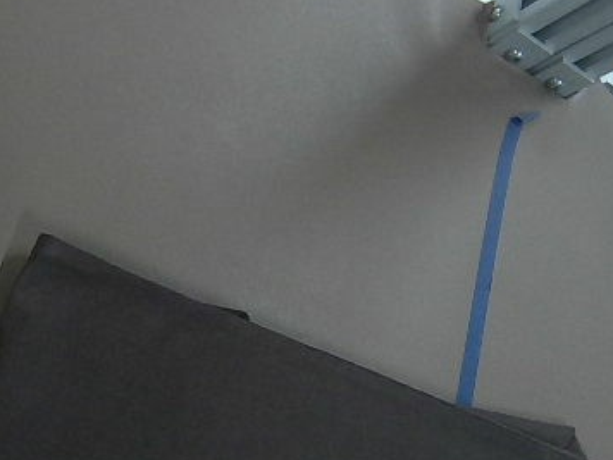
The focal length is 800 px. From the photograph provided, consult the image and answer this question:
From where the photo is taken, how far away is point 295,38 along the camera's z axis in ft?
1.292

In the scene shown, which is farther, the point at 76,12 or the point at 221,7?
the point at 221,7

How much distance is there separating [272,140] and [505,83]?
0.166 metres

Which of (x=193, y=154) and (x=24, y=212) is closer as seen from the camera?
(x=24, y=212)

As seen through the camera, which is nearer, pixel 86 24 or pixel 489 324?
pixel 86 24

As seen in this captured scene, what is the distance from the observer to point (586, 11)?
42.5 cm

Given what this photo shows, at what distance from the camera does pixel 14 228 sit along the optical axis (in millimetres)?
293

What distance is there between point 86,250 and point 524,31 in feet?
0.877

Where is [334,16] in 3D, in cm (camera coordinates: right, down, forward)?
(1.4, -10.8, 41.2)

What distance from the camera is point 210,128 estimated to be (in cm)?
35.4

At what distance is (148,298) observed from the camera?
0.317 metres

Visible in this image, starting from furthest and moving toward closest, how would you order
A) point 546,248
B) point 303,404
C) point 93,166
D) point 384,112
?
point 546,248, point 384,112, point 303,404, point 93,166

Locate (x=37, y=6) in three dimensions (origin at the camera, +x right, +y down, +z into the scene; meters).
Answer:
(-0.110, -0.092, 0.322)

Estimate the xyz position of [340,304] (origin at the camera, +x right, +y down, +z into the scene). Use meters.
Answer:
(0.015, 0.034, 0.368)

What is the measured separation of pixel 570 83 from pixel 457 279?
5.70 inches

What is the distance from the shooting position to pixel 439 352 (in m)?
0.394

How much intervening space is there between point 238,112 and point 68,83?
0.079 metres

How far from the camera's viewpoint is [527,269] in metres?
0.442

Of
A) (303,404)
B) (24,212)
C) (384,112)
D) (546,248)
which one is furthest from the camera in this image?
(546,248)

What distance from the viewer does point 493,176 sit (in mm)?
447

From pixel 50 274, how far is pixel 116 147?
0.203 ft

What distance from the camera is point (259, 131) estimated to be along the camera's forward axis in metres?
0.368
